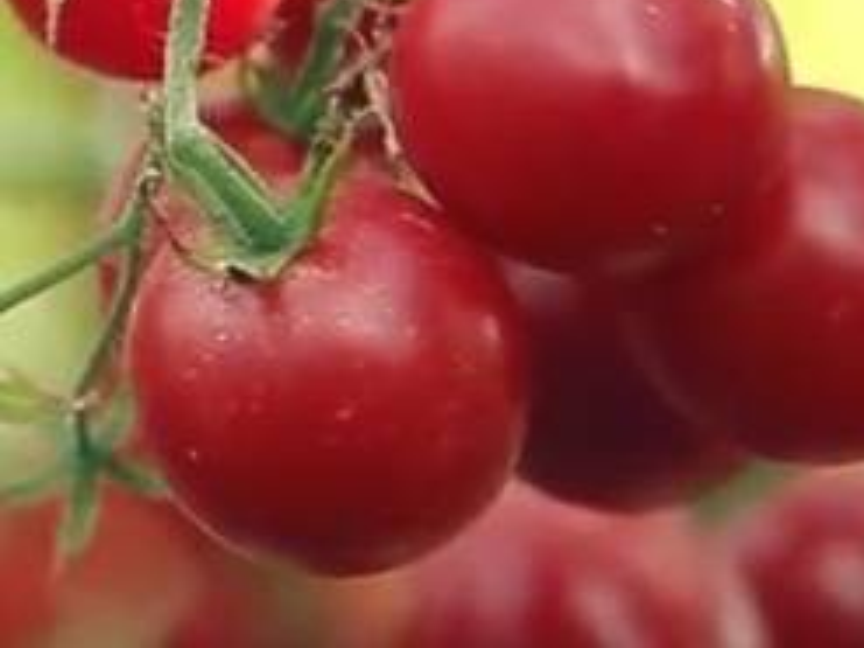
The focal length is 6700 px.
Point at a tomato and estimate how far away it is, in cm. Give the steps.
Location: (334, 387)
Edge pixels: (148, 443), (519, 334)
Apparent size = √((519 - 148)² + (443 - 334)²) = 387 px
True size ≈ 2.7 cm
Distance = focal length · true size / apparent size = 6700 · 2.7 / 387 = 46.7 cm
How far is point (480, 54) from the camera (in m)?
0.473
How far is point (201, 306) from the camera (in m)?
0.464
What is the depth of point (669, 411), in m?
0.506
